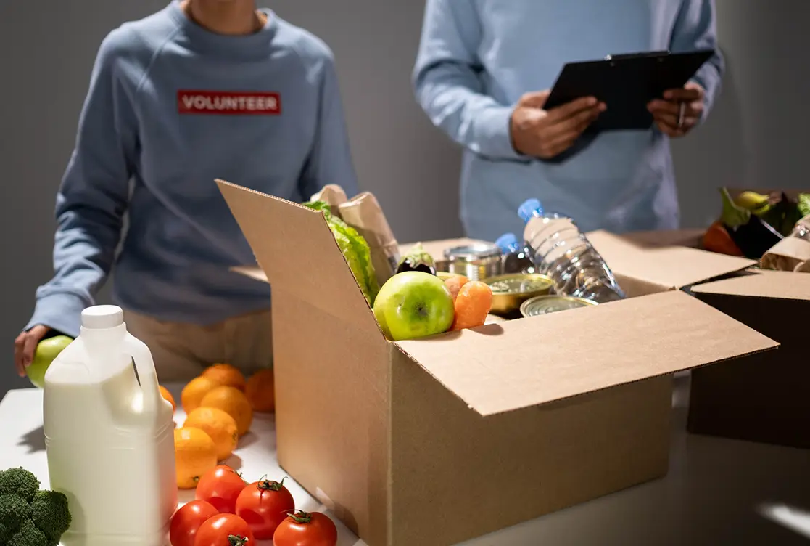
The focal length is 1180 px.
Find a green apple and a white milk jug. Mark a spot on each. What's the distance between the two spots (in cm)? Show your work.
Green apple: pixel (413, 306), depth ≈ 133.1 cm
White milk jug: pixel (109, 436), depth ≈ 130.1 cm
Gap in the image plane ≈ 36.5 cm
Depth gap = 133.1 − 130.1 = 3.0 cm
Total distance = √(gap in the image plane² + depth gap²) = √(36.5² + 3.0²) = 36.6 cm
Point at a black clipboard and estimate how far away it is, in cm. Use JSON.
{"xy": [626, 83], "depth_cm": 204.6}
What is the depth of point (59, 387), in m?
1.297
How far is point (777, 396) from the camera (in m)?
1.650
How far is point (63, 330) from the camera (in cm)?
164.9
